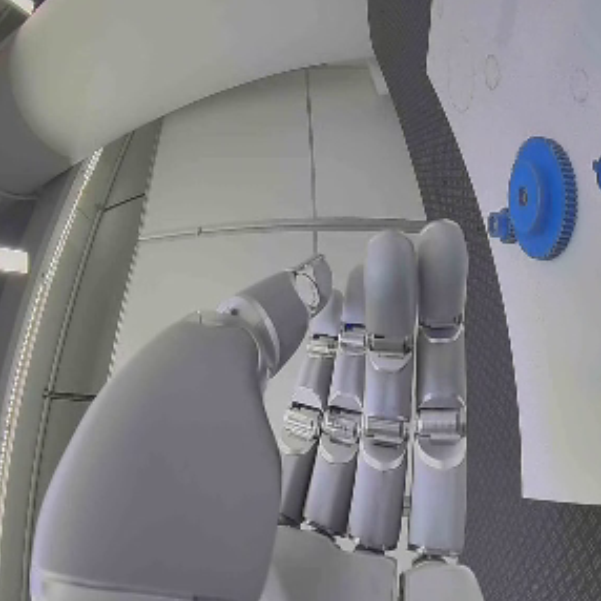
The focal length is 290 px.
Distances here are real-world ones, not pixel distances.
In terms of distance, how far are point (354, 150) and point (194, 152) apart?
909 millimetres

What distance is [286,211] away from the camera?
4.348ft

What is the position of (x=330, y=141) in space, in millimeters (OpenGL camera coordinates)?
(171, 651, -1422)

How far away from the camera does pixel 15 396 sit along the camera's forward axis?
966 millimetres

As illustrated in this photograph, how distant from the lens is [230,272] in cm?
127.5

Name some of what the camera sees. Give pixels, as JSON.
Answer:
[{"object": "blue gear", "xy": [539, 188]}]

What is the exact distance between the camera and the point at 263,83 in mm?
1647

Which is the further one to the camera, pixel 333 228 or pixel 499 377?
pixel 333 228

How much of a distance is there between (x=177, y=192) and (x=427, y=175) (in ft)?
4.821

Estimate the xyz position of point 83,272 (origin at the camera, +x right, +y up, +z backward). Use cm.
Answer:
(-157.6, 22.9, -171.7)

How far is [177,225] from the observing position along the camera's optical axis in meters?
1.412

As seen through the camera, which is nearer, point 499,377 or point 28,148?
point 499,377

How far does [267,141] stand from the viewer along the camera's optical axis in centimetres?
148.7

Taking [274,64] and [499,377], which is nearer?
[499,377]

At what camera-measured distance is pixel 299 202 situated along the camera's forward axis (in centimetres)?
133.1

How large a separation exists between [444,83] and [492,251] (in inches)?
5.73

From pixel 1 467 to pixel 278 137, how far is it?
80.30 inches

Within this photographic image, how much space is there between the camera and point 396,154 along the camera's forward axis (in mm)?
1354
